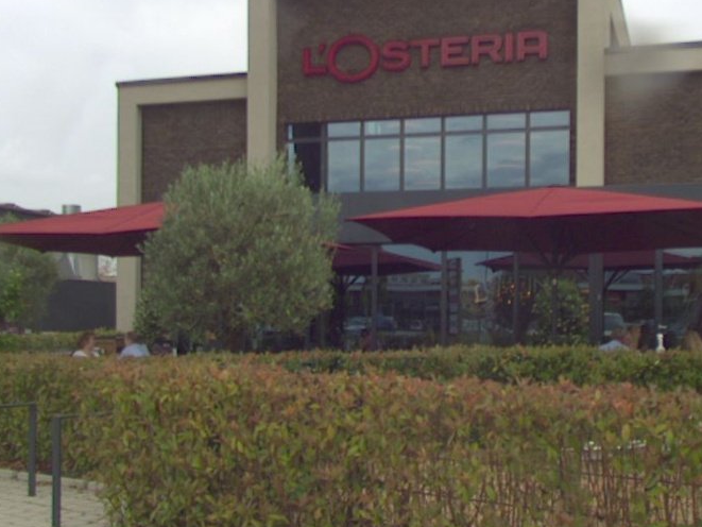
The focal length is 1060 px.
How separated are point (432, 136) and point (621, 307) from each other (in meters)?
7.15

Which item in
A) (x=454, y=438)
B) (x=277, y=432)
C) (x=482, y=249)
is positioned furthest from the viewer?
(x=482, y=249)

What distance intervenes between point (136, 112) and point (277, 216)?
17043mm

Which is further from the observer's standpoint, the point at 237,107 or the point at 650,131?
the point at 237,107

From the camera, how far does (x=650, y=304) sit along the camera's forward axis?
58.3ft

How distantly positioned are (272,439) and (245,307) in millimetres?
3577

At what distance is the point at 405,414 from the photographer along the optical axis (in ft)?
17.5

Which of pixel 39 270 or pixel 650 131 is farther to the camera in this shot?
pixel 650 131

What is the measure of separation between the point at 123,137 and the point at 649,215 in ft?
49.0

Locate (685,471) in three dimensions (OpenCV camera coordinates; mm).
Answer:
(1498, 902, 4697)

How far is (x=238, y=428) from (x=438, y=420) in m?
1.30

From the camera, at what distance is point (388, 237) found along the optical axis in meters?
14.7

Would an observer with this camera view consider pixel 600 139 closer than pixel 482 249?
No

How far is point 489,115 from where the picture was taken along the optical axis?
23251 mm

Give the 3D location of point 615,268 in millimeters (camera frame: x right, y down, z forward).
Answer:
(4507, 82, 18069)

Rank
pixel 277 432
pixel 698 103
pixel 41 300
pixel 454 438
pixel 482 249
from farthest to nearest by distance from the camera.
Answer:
pixel 698 103 > pixel 41 300 > pixel 482 249 > pixel 277 432 > pixel 454 438

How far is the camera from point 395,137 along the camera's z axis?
23920 mm

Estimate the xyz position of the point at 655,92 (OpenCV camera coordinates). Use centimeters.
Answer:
(628, -339, 2204)

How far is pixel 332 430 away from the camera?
544cm

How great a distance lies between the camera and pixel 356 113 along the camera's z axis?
2399 cm

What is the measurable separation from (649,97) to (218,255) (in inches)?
596

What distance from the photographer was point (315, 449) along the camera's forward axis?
5.63 meters

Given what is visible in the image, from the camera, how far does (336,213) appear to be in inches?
381
